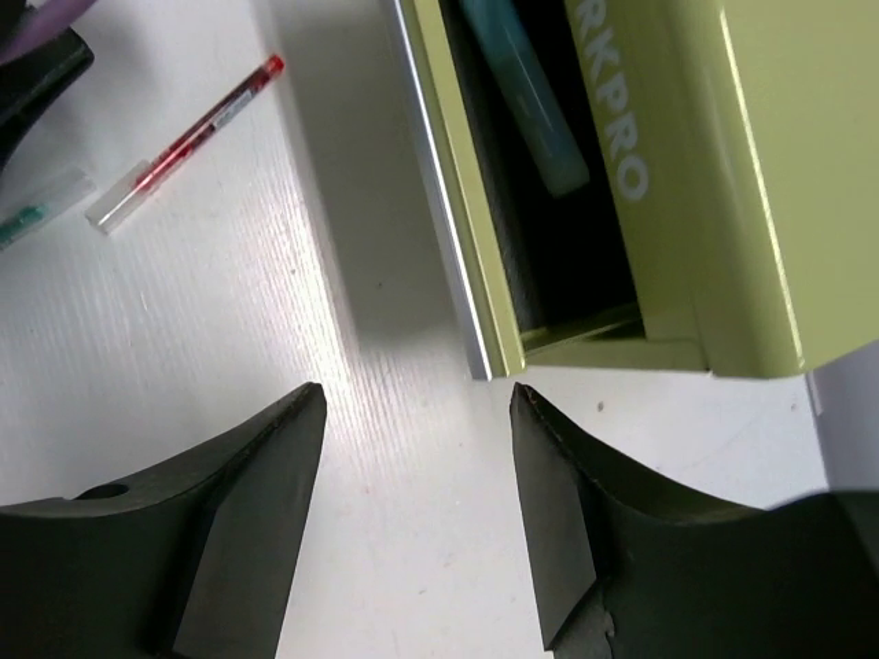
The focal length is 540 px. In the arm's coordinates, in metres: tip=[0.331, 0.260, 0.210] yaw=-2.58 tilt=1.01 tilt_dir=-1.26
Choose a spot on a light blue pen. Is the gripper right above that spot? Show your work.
Light blue pen: pixel (501, 37)
Where the gripper would land: (312, 386)
Error right in the picture ≈ 0.073 m
Error up in the picture ≈ 0.178 m
Picture right, in the arm's axes = (cos(yaw), sin(yaw)) = (cos(-2.58), sin(-2.58)) = (-0.846, -0.533)
Picture up, in the arm's axes = (-sin(yaw), cos(yaw)) = (0.533, -0.846)
Move = error right × picture right + error up × picture up = 0.073 × (-0.846, -0.533) + 0.178 × (0.533, -0.846) = (0.033, -0.189) m
New position = tip + move = (0.331, 0.260) + (0.033, -0.189) = (0.364, 0.071) m
Length of the move = √(0.033² + (-0.189)²) = 0.192 m
Lined up (within 0.02 m)? 0.192 ≥ 0.02, so no
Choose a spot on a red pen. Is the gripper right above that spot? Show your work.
Red pen: pixel (127, 195)
Where the gripper would land: (312, 386)
Error right in the picture ≈ -0.104 m
Error up in the picture ≈ 0.103 m
Picture right, in the arm's axes = (cos(yaw), sin(yaw)) = (cos(-2.58), sin(-2.58)) = (-0.846, -0.533)
Picture up, in the arm's axes = (-sin(yaw), cos(yaw)) = (0.533, -0.846)
Move = error right × picture right + error up × picture up = -0.104 × (-0.846, -0.533) + 0.103 × (0.533, -0.846) = (0.143, -0.032) m
New position = tip + move = (0.331, 0.260) + (0.143, -0.032) = (0.474, 0.228) m
Length of the move = √(0.143² + (-0.032)²) = 0.147 m
Lined up (within 0.02 m)? 0.147 ≥ 0.02, so no
